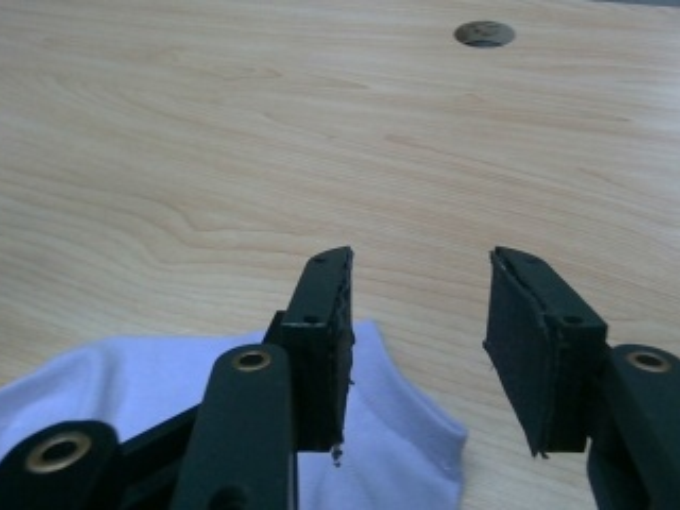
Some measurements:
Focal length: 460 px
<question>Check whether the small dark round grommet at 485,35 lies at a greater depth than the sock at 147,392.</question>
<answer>Yes.</answer>
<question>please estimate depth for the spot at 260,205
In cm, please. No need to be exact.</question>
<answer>26</answer>
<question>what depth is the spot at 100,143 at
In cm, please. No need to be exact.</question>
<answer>32</answer>
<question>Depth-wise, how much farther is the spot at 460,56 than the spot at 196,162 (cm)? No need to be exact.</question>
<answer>5</answer>
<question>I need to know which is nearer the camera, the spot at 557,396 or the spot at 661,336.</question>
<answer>spot at 557,396</answer>
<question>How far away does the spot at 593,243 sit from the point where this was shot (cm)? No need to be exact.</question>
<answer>21</answer>
